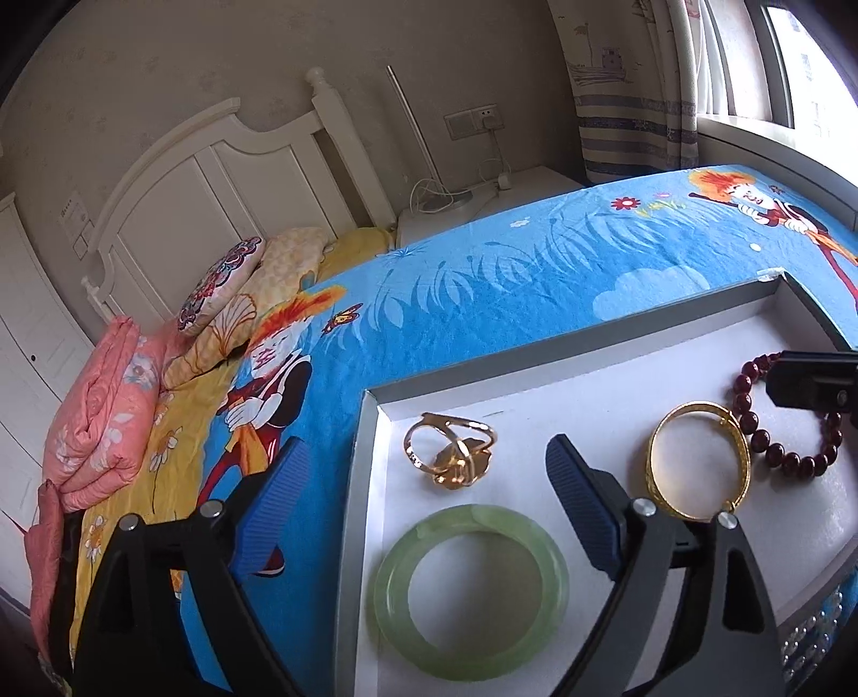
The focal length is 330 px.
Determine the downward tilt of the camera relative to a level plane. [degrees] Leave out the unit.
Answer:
39
